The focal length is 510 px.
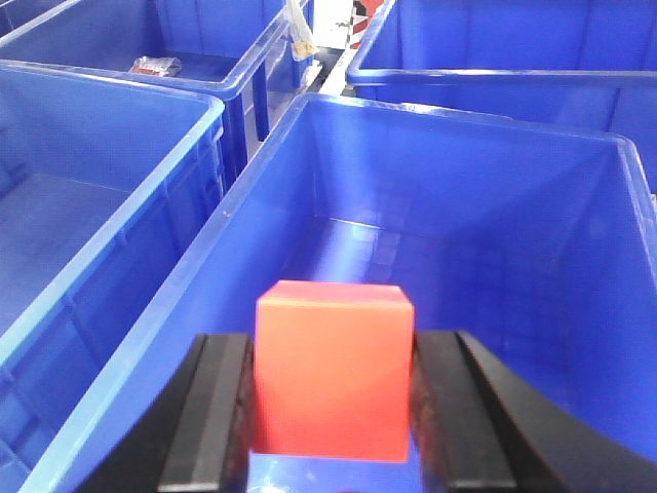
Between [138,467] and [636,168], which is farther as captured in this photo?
[636,168]

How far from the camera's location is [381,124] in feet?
1.778

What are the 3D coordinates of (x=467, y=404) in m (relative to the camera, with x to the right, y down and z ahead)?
(0.024, 0.030, 0.088)

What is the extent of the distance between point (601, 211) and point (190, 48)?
2.716ft

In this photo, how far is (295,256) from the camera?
0.571 meters

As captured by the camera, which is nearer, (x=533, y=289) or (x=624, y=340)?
(x=624, y=340)

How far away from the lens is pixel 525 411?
8.0 cm

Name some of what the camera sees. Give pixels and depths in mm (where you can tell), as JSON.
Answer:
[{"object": "blue tub", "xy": [451, 236], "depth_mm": 592}, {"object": "small packet", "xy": [155, 67]}, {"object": "red cube", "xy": [334, 370], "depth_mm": 111}]

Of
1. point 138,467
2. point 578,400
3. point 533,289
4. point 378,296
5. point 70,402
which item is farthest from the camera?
point 533,289

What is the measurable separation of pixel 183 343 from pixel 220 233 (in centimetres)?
8.9

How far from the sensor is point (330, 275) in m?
0.561

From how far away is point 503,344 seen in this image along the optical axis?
0.503m

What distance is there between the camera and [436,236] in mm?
598

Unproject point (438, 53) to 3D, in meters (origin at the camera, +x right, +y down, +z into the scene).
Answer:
(0.193, -0.306, 0.890)

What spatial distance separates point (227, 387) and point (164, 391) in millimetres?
11

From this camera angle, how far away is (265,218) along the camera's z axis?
47.8cm

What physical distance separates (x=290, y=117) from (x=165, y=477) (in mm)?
484

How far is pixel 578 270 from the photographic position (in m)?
0.513
